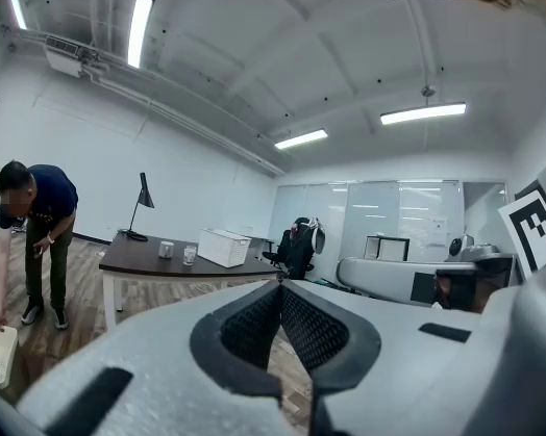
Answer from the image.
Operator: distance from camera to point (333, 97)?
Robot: 240 centimetres
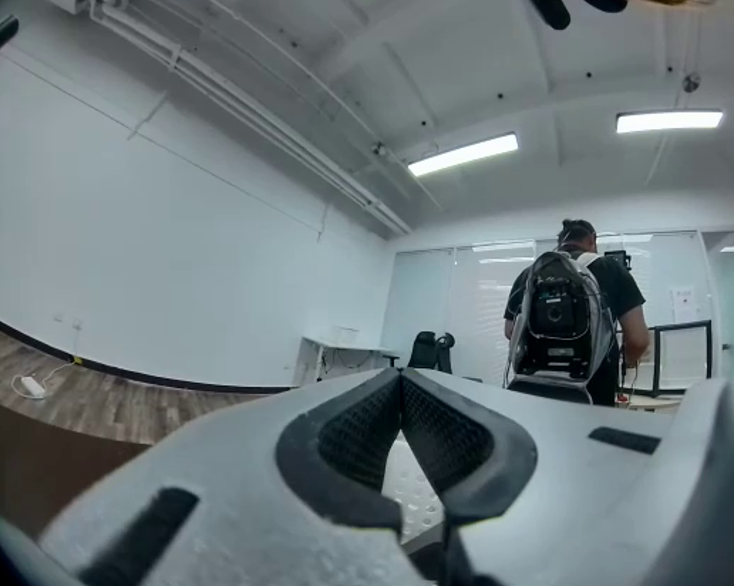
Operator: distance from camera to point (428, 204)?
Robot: 333 centimetres
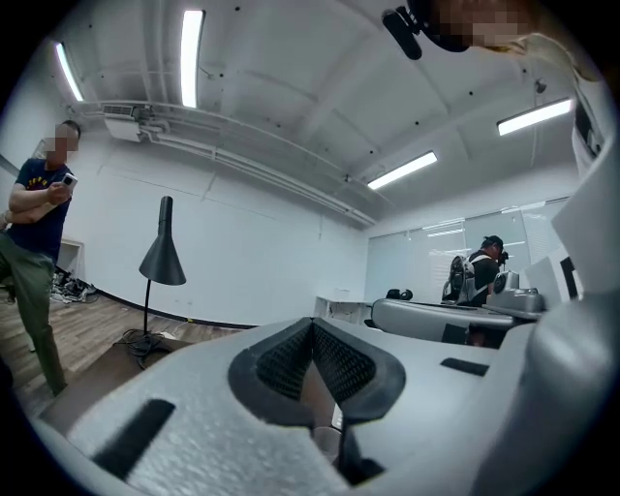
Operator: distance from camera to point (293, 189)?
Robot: 263 centimetres
